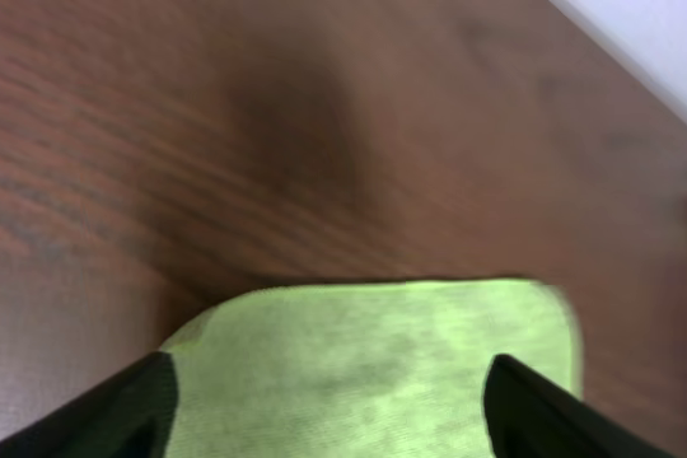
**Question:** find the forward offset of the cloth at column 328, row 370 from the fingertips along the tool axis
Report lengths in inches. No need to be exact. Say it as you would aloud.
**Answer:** four inches

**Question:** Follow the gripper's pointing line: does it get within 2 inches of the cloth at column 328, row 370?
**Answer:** no

